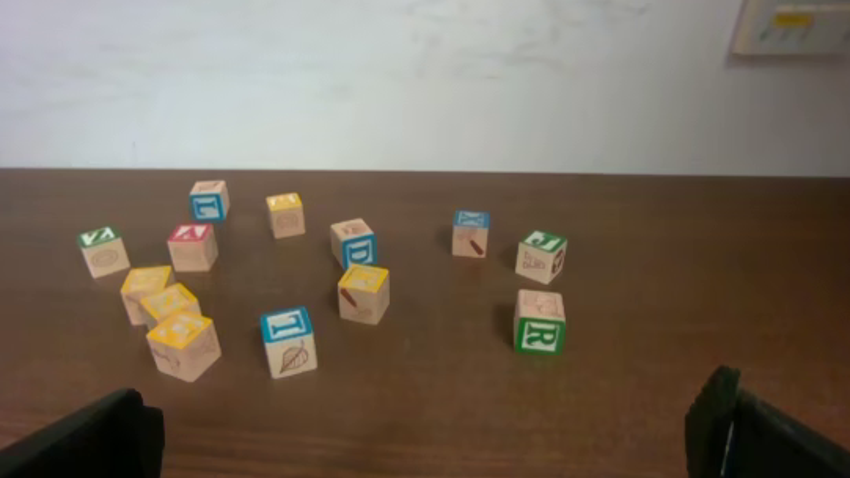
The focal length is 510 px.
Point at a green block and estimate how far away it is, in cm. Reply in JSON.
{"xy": [539, 337], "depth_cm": 34.0}
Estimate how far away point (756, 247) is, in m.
0.470
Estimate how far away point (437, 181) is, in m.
0.600
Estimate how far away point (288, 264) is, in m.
0.449
